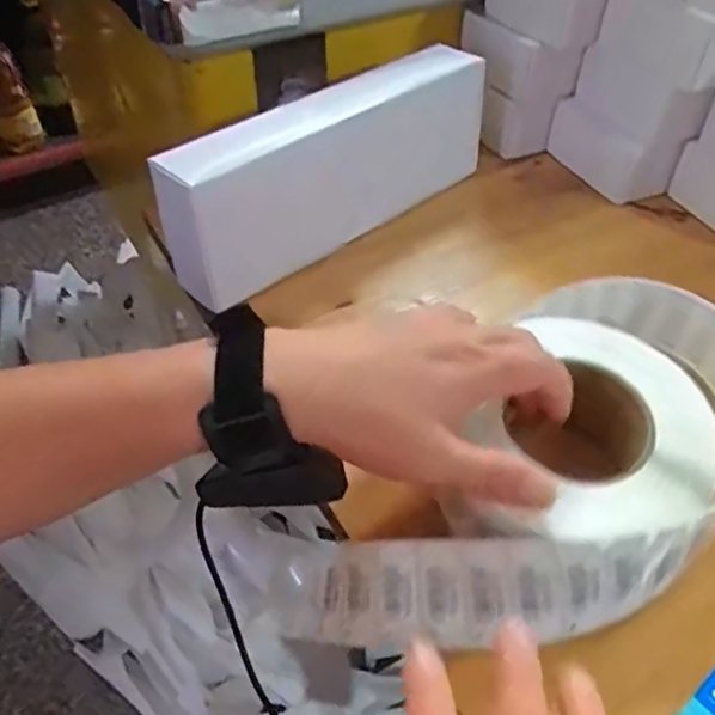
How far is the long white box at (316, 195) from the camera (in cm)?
52.4
